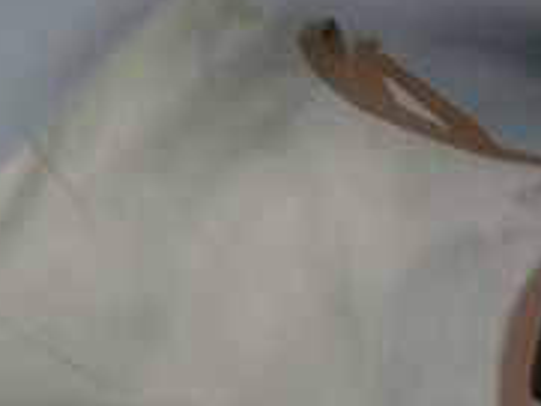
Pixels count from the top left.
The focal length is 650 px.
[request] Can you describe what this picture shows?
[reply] It is a blurry close-up of a pale piece of fabric with brown strap-like trim along its upper right edge, lying on a greyish surface.
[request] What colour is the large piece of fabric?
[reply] The fabric is a pale cream or off-white colour.
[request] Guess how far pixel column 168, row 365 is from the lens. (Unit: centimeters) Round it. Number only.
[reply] 21
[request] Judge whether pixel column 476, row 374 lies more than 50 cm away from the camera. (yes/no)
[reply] no
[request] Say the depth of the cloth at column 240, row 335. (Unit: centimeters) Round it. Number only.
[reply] 22
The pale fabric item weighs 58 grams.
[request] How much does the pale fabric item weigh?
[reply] 58 grams
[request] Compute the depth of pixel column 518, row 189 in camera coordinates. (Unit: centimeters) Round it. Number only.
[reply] 29
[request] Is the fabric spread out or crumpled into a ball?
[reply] The fabric is spread out mostly flat, with a few light creases.
